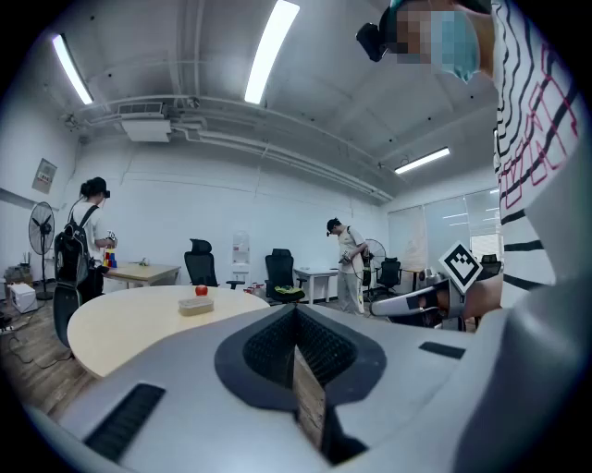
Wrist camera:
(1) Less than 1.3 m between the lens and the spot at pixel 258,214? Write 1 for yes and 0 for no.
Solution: 0
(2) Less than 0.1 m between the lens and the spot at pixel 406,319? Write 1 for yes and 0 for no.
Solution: 0
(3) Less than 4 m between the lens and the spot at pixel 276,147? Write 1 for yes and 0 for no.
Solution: 1
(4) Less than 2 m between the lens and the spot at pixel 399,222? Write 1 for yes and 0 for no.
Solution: 0
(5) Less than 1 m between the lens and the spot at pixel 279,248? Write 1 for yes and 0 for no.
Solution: 0
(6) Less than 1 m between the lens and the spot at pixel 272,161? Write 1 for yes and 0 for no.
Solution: 0
